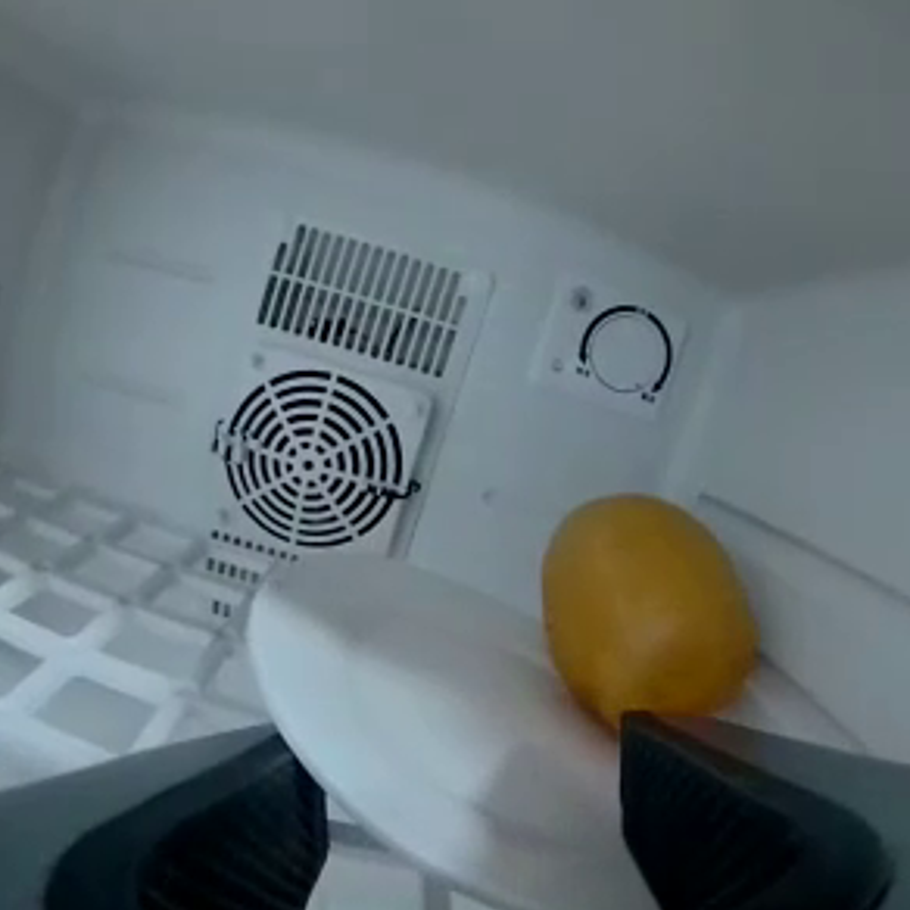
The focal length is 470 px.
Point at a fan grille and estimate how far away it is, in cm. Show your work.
Position in the image: (313, 444)
Opposite edges: (250, 395), (377, 522)
Size in the image = sqrt((377 - 250)^2 + (522 - 395)^2) = 180 px
Physical size: about 7.7 cm
Distance = focal length * physical size / size in the image = 470 * 7.7 / 180 = 20.1 cm
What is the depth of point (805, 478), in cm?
13.9
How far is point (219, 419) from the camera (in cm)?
18.7
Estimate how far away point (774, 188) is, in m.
0.116
